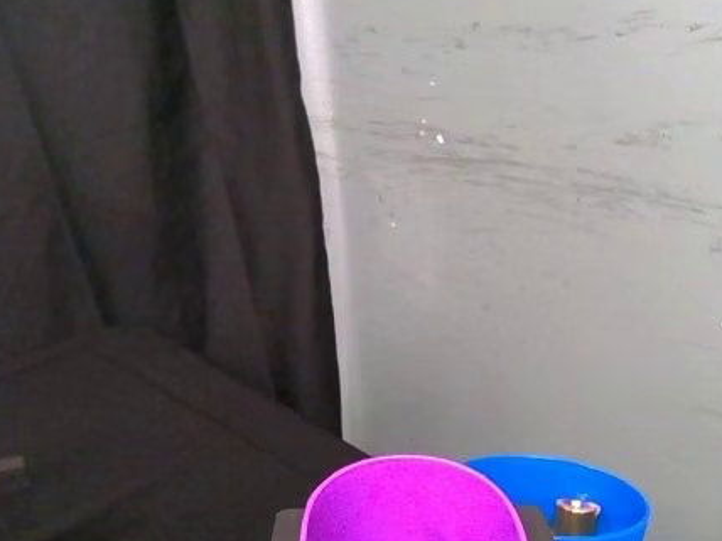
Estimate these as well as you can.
(1) Next: the spot at (147,450) or the spot at (272,122), which is closer to the camera?
a) the spot at (272,122)
b) the spot at (147,450)
Solution: b
(2) In this image, is the spot at (419,117) over 44cm away from the camera?
a) Yes
b) No
Solution: a
(3) The spot at (454,428) or the spot at (648,241), which one's closer?
a) the spot at (648,241)
b) the spot at (454,428)
Solution: a
(4) depth from camera for the spot at (309,332)
a) 197.3cm
b) 92.4cm
Solution: b
(5) Now find how far the spot at (309,332) is from the spot at (147,450).
a) 39.1cm
b) 60.8cm
Solution: a
(6) What's the camera depth reading for the spot at (186,246)?
a) 83.9cm
b) 40.6cm
c) 19.6cm
Solution: a
